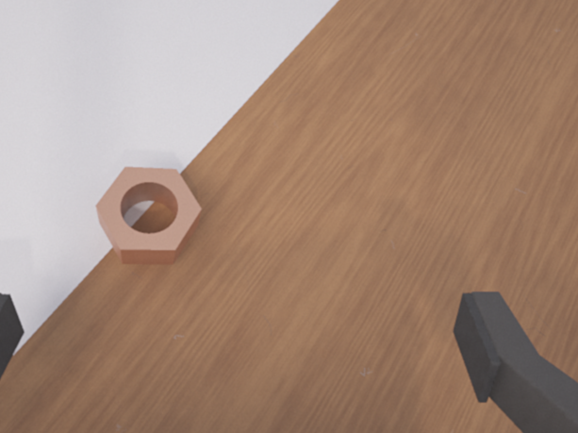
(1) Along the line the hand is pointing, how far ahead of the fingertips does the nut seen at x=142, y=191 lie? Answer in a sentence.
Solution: The gripper's remaining advance to be level with the nut seen at x=142, y=191 is 0.044 m.
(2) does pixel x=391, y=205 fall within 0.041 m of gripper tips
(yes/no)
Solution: No.
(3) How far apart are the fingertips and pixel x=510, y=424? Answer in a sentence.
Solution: The gap between the jaw tips and pixel x=510, y=424 is about 0.098 m.
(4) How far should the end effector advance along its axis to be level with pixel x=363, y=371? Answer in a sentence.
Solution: To be level with pixel x=363, y=371, the gripper must still advance 0.014 m.
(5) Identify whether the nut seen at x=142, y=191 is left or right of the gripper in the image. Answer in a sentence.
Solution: To reach the nut seen at x=142, y=191, the hand has to go left.
